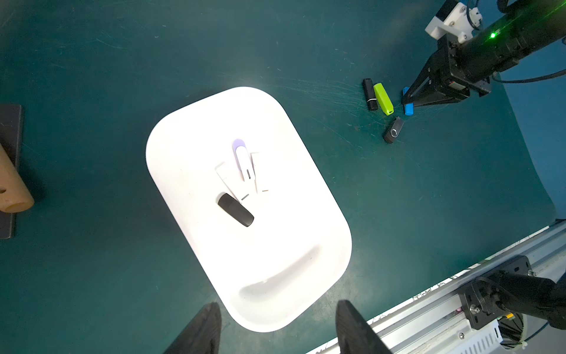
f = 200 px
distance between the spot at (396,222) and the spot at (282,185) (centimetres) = 21
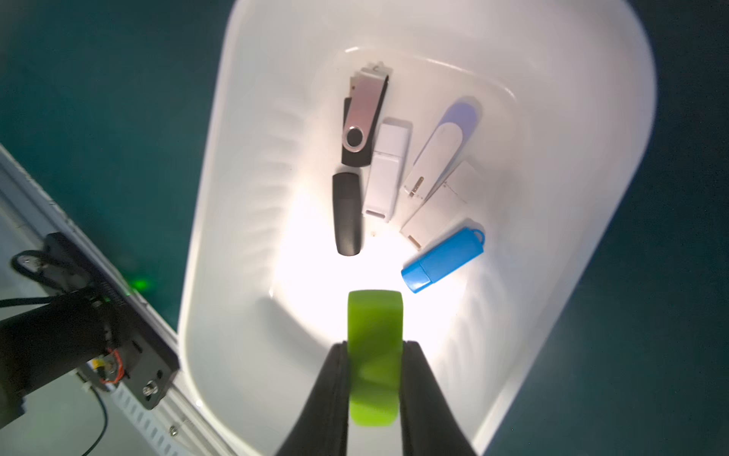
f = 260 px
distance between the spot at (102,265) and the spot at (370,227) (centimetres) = 29
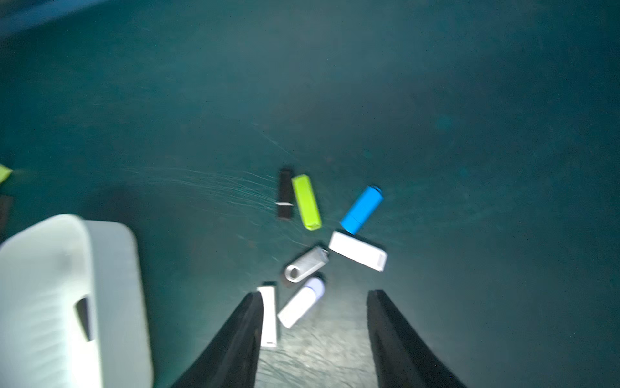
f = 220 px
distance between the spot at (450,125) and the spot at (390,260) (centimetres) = 16
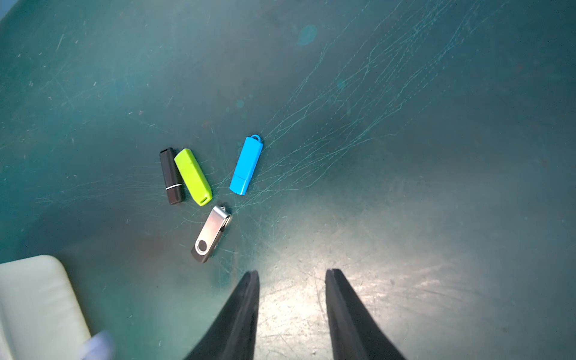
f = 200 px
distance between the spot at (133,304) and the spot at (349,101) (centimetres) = 32
